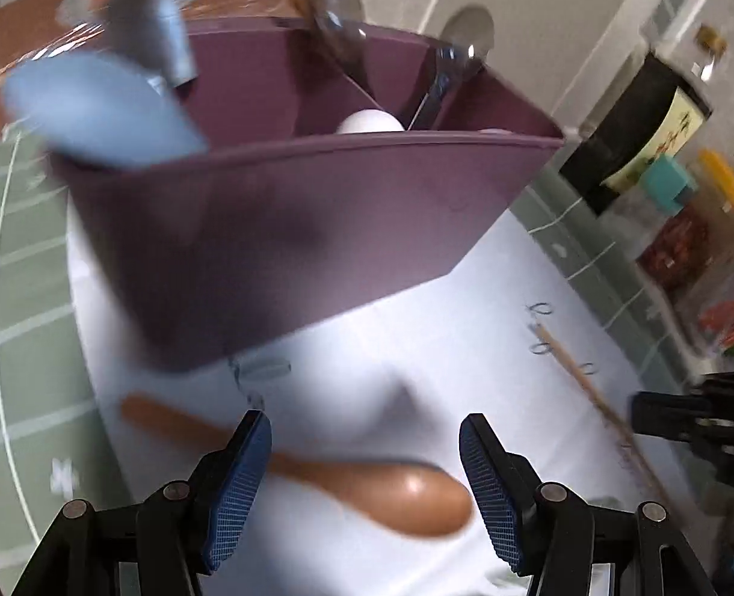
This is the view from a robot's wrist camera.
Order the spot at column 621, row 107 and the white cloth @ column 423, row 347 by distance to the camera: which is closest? The white cloth @ column 423, row 347
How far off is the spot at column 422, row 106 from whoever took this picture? 16.6cm
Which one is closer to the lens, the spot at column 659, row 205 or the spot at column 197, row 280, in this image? The spot at column 197, row 280
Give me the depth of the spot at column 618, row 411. 20.0cm
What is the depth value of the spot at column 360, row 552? 11.9cm
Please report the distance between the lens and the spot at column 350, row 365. 16.5cm
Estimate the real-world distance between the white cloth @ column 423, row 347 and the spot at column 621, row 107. 33.0cm
